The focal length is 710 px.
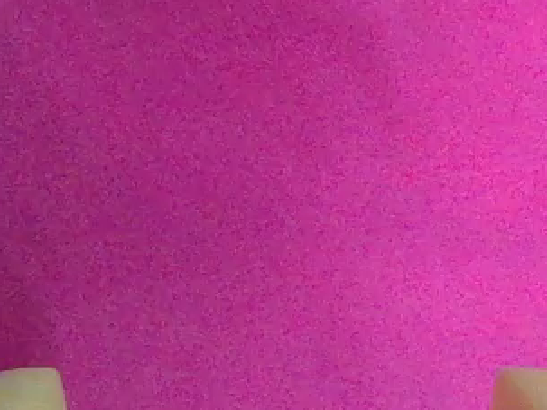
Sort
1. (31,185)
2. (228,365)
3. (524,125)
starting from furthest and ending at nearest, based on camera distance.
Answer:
(524,125)
(228,365)
(31,185)

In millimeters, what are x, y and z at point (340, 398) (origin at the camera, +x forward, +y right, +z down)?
(141, 13, 37)

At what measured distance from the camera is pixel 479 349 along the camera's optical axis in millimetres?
156

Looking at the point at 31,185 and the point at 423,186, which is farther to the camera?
the point at 423,186

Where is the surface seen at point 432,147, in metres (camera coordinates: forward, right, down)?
(0.139, 0.031, -0.011)

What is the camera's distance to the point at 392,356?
0.476ft

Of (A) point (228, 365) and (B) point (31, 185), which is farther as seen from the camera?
(A) point (228, 365)

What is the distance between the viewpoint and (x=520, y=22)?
0.470 ft

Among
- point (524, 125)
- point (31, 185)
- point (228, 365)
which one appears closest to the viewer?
point (31, 185)

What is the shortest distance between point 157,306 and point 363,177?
0.145ft

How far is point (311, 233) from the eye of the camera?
13.1cm

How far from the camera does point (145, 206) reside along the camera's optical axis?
11.5 centimetres

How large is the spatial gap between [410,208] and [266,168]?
0.033m

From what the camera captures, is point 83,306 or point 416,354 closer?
point 83,306

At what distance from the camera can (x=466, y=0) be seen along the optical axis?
0.445 feet

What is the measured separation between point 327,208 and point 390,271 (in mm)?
20

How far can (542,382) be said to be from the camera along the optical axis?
0.282 ft

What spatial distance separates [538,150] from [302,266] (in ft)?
0.199

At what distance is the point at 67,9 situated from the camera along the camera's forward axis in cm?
10.3

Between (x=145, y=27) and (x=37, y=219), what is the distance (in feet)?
0.111

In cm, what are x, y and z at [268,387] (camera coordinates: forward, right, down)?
(13.3, -0.1, 3.3)

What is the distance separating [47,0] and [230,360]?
0.223 ft

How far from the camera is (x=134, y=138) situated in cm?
11.1
